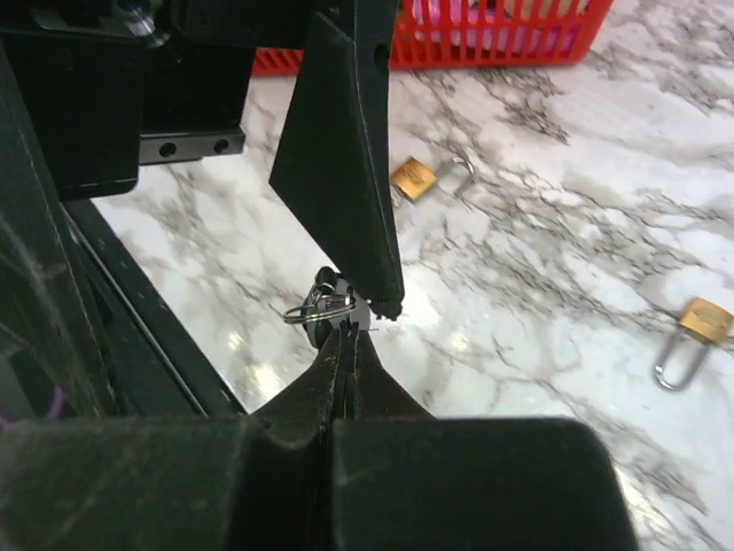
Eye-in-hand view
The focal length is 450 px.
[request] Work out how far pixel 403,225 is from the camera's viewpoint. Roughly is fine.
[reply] Approximately 42 centimetres
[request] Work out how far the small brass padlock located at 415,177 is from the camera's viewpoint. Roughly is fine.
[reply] Approximately 42 centimetres
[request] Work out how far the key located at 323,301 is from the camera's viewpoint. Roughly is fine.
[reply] Approximately 15 centimetres
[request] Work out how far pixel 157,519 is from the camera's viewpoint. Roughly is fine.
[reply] Approximately 3 centimetres
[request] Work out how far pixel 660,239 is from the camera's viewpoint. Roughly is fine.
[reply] Approximately 37 centimetres
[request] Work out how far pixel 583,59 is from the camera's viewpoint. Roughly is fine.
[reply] Approximately 44 centimetres
